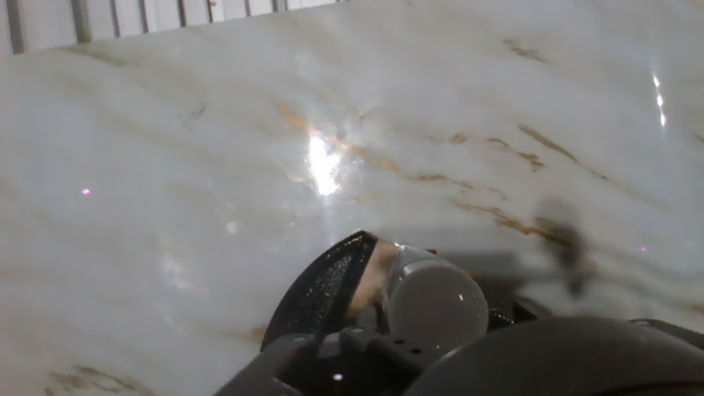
distance from the surface at (206,267) to the surface at (30,186): 132 millimetres.
distance from the surface at (241,81) to the surface at (430,320): 213 millimetres.
distance from the surface at (65,309) to the surface at (179,171): 122 millimetres.
depth at the surface at (65,309): 340 millimetres.
the surface at (206,267) camera distance: 343 millimetres.
camera-to-surface at (30,186) distance: 342 millimetres.
far object the surface at (2,295) vs the surface at (430,320): The surface at (2,295).
the surface at (179,171) camera distance: 344 millimetres.
